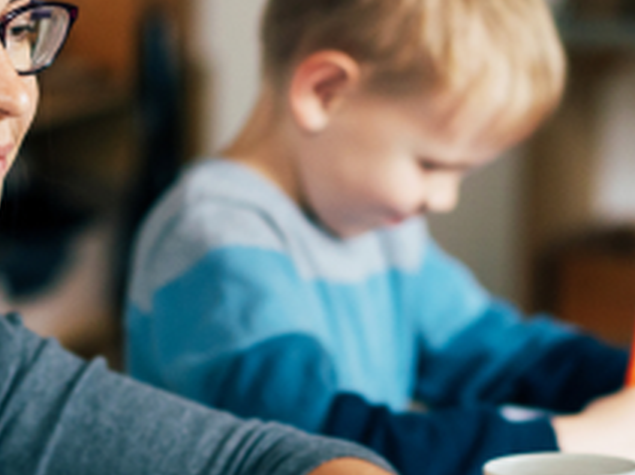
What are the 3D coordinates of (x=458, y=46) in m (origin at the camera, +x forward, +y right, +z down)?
(1.43, 0.11, -0.15)

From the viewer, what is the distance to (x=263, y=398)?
1302mm

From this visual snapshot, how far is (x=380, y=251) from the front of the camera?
1.64m

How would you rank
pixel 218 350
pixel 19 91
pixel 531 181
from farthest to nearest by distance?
pixel 531 181
pixel 218 350
pixel 19 91

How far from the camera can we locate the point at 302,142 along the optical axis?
59.0 inches

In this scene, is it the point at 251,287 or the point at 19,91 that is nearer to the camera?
the point at 19,91

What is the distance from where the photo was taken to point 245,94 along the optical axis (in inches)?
112

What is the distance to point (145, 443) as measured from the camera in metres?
1.10

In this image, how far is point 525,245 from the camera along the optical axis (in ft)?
11.3

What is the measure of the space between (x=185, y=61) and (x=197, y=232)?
1428mm

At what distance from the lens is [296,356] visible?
131 centimetres

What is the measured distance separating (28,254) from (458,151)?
1.18 meters

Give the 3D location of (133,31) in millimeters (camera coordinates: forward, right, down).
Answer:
(2641, -271, -304)

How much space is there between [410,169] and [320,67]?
11 centimetres

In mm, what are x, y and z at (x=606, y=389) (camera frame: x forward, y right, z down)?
(1566, 247, 131)

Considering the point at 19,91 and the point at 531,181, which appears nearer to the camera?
the point at 19,91

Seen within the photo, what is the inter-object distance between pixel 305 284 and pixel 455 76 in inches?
8.0

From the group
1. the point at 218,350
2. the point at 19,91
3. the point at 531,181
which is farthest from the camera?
the point at 531,181

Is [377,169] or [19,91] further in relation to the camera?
[377,169]

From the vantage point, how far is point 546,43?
4.89ft

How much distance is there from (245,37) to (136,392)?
1.75 metres

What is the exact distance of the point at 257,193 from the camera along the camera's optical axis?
148 centimetres

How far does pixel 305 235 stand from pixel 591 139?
6.95ft
